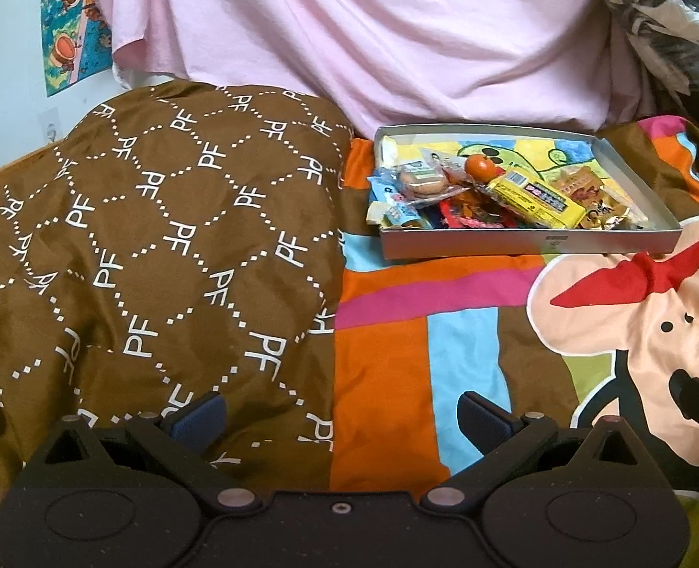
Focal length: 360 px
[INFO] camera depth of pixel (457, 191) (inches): 13.3
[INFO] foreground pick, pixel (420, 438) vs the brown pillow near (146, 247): pixel (420, 438)
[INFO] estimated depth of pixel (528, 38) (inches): 16.9
